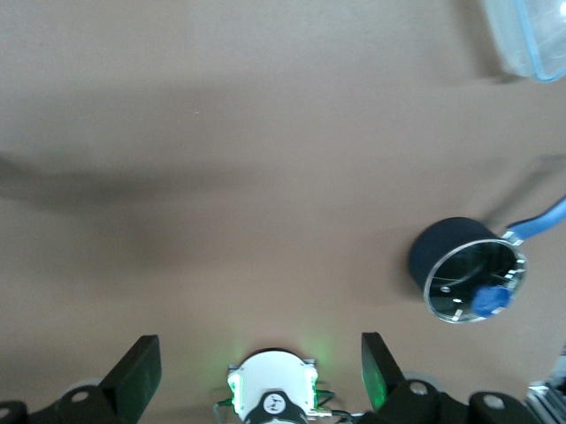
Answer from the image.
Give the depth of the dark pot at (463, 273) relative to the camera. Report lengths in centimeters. 62.2 centimeters
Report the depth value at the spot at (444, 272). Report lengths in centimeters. 61.6 centimeters
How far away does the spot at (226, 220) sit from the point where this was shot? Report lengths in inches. 22.4 inches
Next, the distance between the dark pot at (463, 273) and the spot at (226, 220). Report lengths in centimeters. 43.8 centimeters
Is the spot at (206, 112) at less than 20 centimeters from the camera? no
